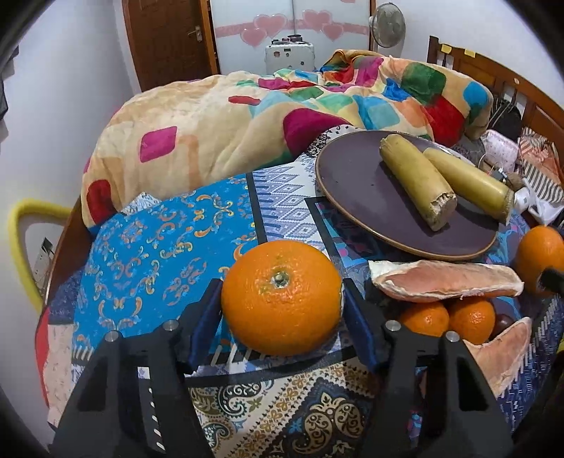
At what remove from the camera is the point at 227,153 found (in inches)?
14.36

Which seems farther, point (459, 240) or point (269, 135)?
point (269, 135)

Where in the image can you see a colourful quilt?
(219, 116)

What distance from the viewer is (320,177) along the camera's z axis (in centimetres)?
17.8

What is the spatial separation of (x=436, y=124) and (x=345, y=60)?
63.1 cm

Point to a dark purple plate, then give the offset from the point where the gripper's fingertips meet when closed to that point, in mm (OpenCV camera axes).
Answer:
(356, 197), offset (62, -59, 42)

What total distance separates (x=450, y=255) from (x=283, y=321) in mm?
116

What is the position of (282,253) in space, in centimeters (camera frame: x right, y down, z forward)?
(0.0, 1.2, 10.2)

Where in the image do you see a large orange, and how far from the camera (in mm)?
(282, 298), 87 mm

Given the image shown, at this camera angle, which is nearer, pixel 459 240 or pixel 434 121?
pixel 459 240

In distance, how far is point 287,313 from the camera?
8.4 cm

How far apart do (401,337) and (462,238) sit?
12.8 cm

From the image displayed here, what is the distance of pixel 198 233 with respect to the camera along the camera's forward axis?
0.18m

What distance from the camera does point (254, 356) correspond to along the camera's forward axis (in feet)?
0.36

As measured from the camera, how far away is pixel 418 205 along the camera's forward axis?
0.15 m

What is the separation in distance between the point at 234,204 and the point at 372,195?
12.5cm

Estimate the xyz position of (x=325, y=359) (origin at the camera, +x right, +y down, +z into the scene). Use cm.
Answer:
(2.4, 7.5, 10.5)

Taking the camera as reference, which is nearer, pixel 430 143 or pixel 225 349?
pixel 225 349

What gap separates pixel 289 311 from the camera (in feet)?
0.28

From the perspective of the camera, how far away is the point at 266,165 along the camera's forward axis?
0.37 meters

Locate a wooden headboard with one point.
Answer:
(494, 74)
